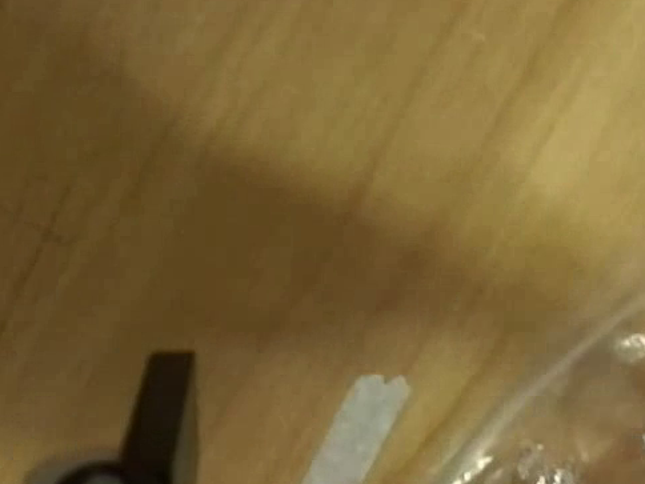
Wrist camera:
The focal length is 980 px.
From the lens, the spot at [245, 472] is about 212 mm away.
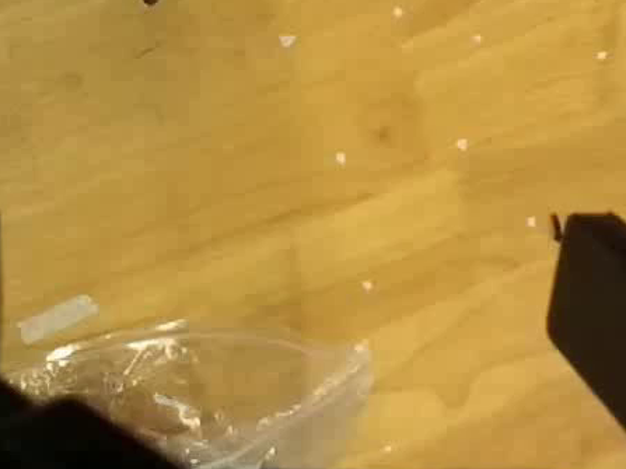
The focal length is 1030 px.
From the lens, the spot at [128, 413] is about 547 mm away.
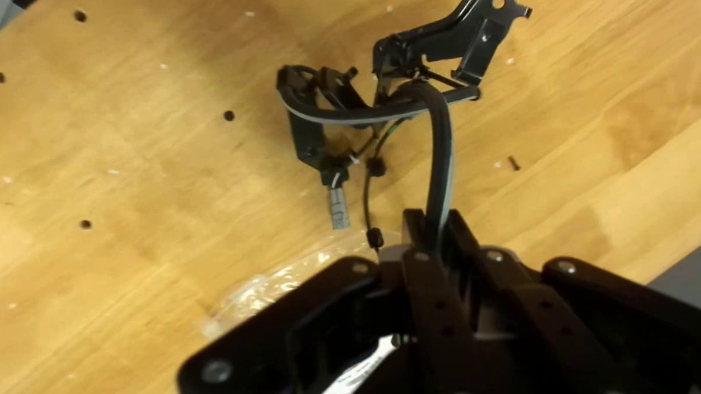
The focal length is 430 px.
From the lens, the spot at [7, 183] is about 377 mm away.
